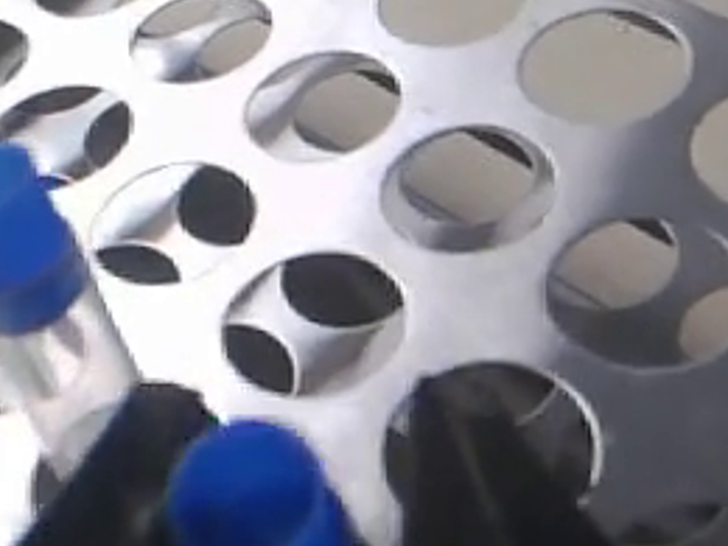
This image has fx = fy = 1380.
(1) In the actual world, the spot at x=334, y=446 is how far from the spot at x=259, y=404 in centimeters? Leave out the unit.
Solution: 1.0
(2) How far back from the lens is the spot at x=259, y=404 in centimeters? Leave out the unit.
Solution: 14.9
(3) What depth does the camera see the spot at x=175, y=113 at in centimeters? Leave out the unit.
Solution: 18.4
